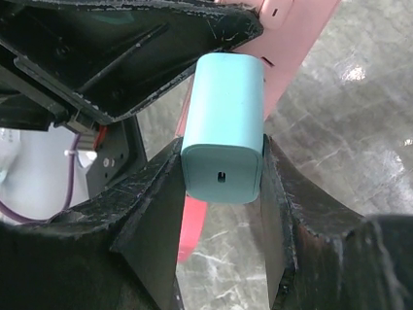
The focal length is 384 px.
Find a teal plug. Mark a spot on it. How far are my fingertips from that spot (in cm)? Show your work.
Where the fingertips would meet: at (222, 146), depth: about 14.9 cm
Teal plug: at (226, 123), depth: about 12.5 cm
Ahead = object depth - fingertip depth = 12.5 - 14.9 = -2.4 cm
Right of the fingertips: about 0.2 cm
Down from the fingertips: about -1.1 cm
Straight-line distance = sqrt(ahead^2 + right^2 + down^2) = sqrt((-2.4)^2 + 0.2^2 + (-1.1)^2) = 2.6 cm
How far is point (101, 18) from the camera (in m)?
0.148
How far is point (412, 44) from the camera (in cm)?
21.2
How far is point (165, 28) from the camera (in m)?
0.151
